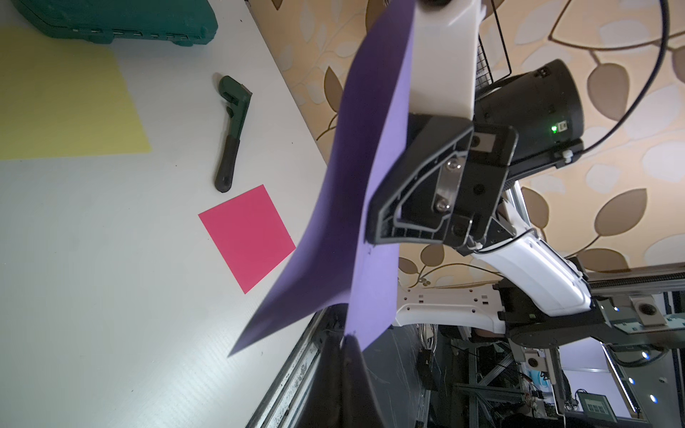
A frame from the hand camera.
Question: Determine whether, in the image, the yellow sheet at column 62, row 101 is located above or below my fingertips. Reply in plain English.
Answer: The yellow sheet at column 62, row 101 appears above the fingertips in the image.

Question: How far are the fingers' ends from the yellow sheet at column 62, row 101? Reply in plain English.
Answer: Distance is 16.8 inches.

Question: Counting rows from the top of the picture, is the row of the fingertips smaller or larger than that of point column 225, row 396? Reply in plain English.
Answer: The row number is smaller for the fingertips.

